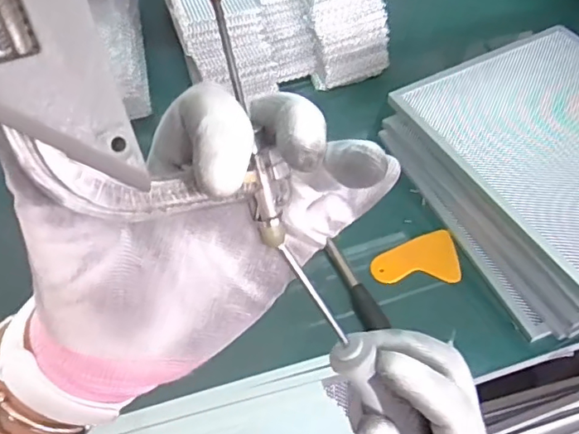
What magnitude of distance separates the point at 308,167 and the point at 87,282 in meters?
0.087

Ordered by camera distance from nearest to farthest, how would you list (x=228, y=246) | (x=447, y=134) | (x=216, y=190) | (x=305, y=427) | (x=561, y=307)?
(x=216, y=190) < (x=228, y=246) < (x=305, y=427) < (x=561, y=307) < (x=447, y=134)

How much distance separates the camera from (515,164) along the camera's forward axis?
60.3 centimetres

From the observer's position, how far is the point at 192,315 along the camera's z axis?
0.225 m

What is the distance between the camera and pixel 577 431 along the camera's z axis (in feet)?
2.041

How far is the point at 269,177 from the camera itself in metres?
0.215

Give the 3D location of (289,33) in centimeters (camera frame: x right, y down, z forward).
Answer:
(0.0, -26.3, 77.5)

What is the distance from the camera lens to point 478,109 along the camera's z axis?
64.1cm

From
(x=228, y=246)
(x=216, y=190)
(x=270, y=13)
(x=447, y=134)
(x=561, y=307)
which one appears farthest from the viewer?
(x=270, y=13)

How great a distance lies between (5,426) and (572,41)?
2.408ft

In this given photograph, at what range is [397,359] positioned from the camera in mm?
250

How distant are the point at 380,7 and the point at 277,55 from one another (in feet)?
0.528

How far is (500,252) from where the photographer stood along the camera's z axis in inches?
23.16

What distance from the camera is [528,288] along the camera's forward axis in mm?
558

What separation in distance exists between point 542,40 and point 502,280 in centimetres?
32.3

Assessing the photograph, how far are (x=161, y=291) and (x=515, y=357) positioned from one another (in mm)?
478

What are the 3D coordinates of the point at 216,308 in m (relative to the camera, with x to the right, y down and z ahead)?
(-0.031, 0.039, 0.230)

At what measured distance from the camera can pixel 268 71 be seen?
29.80 inches

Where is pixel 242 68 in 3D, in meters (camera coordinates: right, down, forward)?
(-0.064, -0.203, 0.742)

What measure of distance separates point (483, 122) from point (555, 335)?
25.7cm

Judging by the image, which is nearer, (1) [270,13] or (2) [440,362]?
(2) [440,362]

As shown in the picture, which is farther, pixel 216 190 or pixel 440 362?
pixel 440 362

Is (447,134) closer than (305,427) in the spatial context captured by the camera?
No
